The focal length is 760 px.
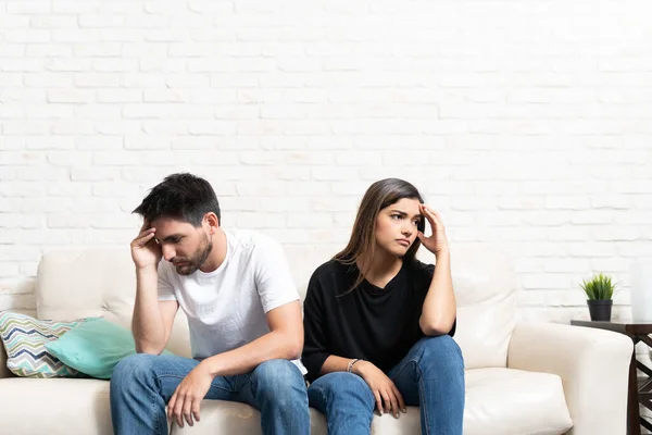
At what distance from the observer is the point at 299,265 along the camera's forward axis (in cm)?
279

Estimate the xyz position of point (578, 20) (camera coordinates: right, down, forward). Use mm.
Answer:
(1056, -824, 3189)

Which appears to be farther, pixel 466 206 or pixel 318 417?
pixel 466 206

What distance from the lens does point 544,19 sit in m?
3.18

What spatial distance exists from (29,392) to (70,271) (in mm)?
709

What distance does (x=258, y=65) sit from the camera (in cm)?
314

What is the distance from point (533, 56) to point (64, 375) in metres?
2.19

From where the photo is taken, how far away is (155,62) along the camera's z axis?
3139 mm

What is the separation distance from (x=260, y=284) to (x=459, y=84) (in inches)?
57.4

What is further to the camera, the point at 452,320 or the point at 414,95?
the point at 414,95

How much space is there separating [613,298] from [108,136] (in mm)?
2170

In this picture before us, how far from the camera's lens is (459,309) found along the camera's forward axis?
2.77 meters

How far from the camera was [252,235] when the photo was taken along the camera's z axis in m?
2.24

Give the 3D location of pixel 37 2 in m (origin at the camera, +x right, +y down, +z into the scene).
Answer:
(-1.19, -0.88, 3.14)

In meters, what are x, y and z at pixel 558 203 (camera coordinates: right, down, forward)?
(0.96, -0.06, 3.15)

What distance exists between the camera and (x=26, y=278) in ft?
10.2

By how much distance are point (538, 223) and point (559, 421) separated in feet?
3.63

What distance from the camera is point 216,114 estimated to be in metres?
3.13

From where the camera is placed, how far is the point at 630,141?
3178mm

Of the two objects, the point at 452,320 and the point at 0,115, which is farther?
the point at 0,115

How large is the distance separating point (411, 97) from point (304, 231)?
704 mm
